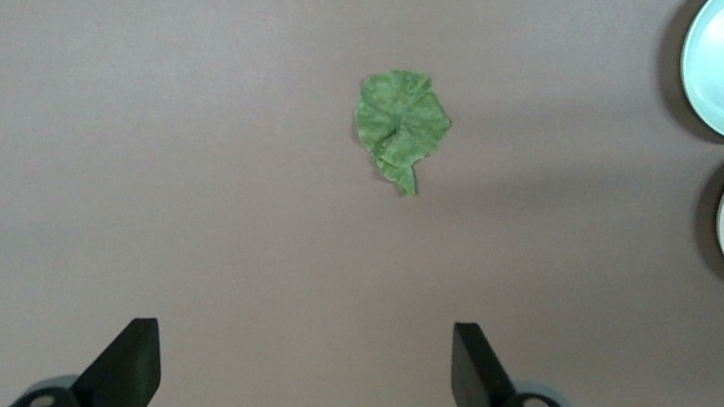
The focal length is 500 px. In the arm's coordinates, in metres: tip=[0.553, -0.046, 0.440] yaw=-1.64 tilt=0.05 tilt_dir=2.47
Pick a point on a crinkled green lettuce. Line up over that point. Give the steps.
Crinkled green lettuce: at (402, 121)
Where the gripper would land: (342, 162)
Error right in the image: about 0.073 m
Error up in the image: about 0.049 m
Image right, in the arm's axes = (cos(yaw), sin(yaw)) = (cos(-1.64), sin(-1.64)) = (-0.069, -0.998)
Image up, in the arm's axes = (-sin(yaw), cos(yaw)) = (0.998, -0.069)
Move = error right * image right + error up * image up = 0.073 * (-0.069, -0.998) + 0.049 * (0.998, -0.069) = (0.044, -0.076) m
Target = tip + move = (0.553, -0.046) + (0.044, -0.076) = (0.597, -0.122) m
Length of the move = sqrt(0.044^2 + (-0.076)^2) = 0.088 m
Lined up already (within 0.02 m)? 0.088 >= 0.02, so no
